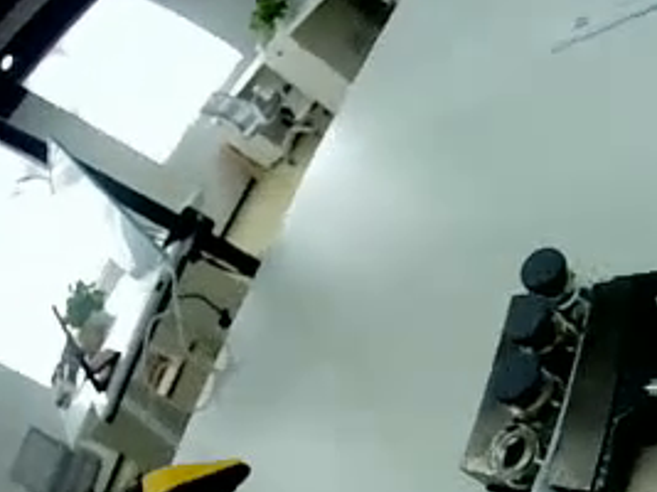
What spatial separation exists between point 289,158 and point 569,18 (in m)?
3.789

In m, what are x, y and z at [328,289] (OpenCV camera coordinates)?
(0.000, 0.041, 0.491)

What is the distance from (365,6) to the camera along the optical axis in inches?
134.79

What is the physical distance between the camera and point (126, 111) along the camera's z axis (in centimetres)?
412.9

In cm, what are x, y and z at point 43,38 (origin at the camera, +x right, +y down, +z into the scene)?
(-231.0, -191.2, 373.9)

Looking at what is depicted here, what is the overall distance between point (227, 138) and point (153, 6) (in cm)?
148.1

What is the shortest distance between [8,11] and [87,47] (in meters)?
1.015

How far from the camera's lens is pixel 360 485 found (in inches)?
11.45

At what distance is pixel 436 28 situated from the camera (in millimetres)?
673

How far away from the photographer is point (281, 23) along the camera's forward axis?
3.388m

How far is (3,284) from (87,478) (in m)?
1.662

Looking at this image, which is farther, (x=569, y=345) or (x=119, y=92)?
(x=119, y=92)

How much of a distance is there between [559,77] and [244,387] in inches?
16.77

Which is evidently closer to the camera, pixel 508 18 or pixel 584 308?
pixel 584 308

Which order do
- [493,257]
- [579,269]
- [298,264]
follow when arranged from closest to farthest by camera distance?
[579,269], [493,257], [298,264]

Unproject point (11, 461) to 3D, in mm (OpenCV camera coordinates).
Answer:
(-2415, 1530, 3178)

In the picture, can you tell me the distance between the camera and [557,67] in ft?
1.211

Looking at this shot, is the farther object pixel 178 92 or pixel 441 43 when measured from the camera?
pixel 178 92

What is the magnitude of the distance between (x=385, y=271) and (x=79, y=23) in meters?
4.611

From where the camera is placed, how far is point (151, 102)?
421.6cm

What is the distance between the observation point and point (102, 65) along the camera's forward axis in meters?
4.044

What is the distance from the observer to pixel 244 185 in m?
4.512

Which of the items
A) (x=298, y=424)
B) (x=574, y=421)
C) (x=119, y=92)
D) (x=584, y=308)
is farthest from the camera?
(x=119, y=92)
